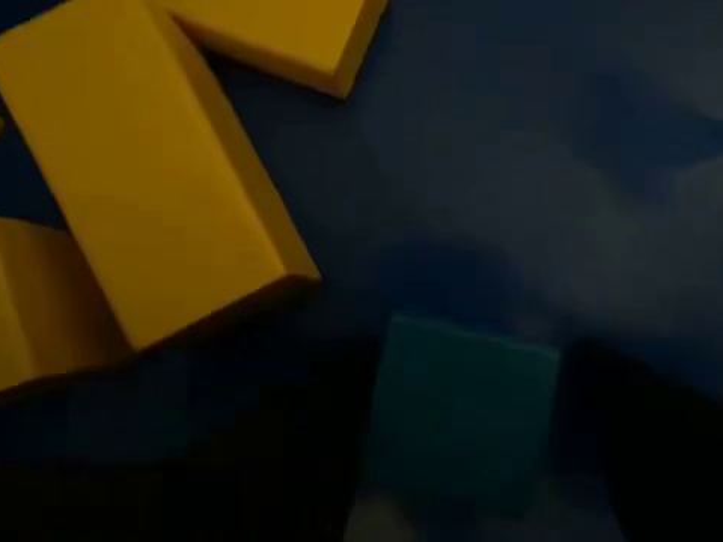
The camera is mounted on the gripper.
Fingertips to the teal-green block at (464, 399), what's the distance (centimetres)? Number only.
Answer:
1.7
